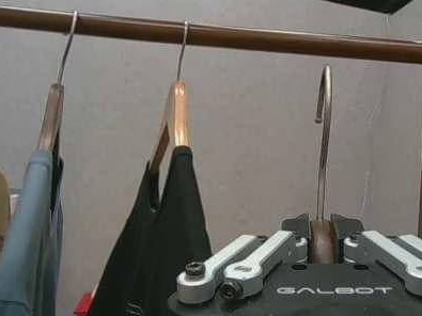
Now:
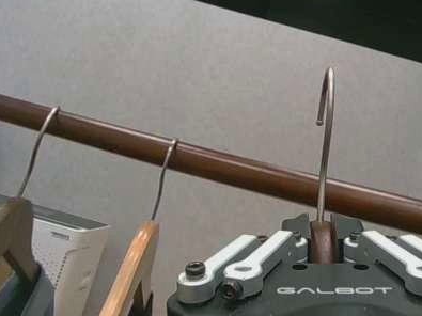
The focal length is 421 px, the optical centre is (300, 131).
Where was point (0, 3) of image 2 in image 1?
out of view
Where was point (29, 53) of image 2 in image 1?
out of view
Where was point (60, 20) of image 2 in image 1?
out of view
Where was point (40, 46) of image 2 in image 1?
out of view
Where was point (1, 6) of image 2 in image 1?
out of view
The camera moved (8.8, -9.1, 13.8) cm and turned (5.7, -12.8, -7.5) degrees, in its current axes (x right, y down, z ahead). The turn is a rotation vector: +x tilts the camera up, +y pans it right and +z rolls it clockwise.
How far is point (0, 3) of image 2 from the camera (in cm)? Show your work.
Same point in image 1: out of view, so can't triangulate
Estimated depth ≈ 110.7 cm
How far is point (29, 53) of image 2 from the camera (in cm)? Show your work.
Same point in image 1: out of view, so can't triangulate
Estimated depth ≈ 109.7 cm
